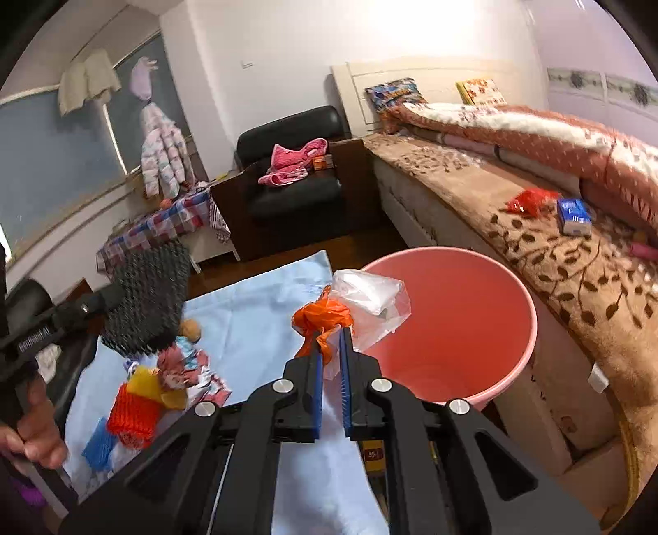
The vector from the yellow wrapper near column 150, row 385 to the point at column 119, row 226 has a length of 221.9 cm.
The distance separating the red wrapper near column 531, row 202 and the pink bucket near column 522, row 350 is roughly 30.1 cm.
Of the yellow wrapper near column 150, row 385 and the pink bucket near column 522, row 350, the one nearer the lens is the pink bucket.
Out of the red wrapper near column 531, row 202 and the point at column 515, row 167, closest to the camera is the red wrapper near column 531, row 202.
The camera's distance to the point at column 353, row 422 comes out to 6.3 cm.
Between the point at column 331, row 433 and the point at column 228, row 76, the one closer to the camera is the point at column 331, row 433.
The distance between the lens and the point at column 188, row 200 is 135.4 cm.
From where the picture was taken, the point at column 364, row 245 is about 136.7 cm away.
